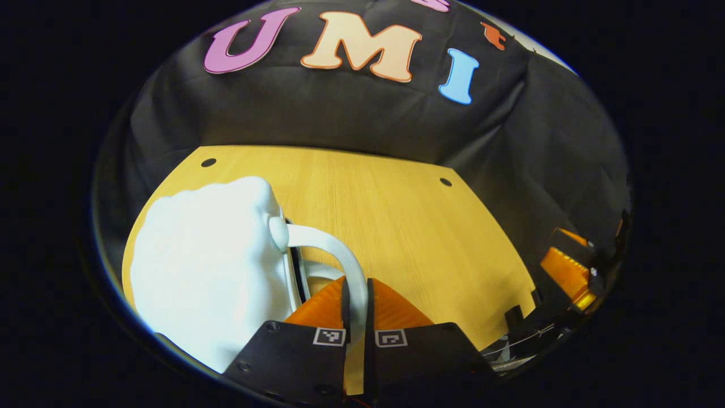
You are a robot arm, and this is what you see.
The camera is separated from pixel (388, 161) by 654 millimetres.
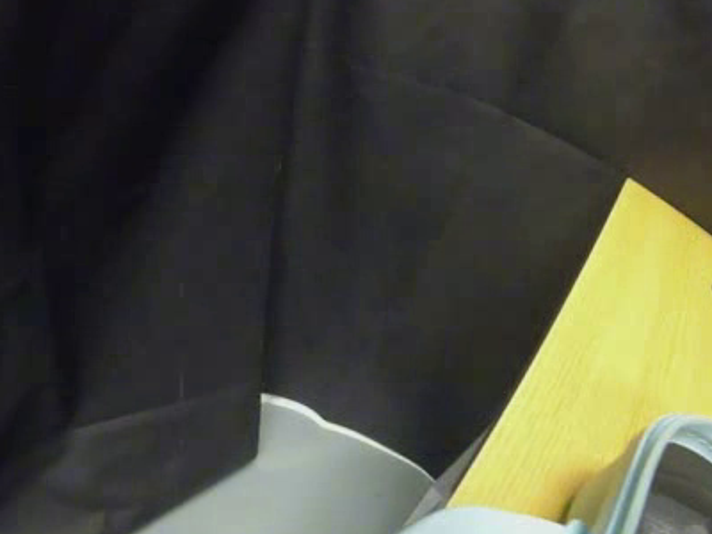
The camera is separated from pixel (664, 248) by 466 millimetres.
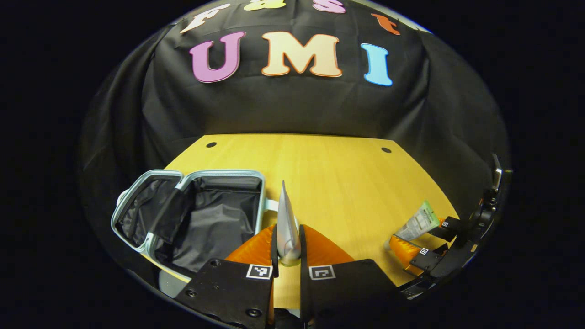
The camera is separated from pixel (399, 125) by 596 millimetres.
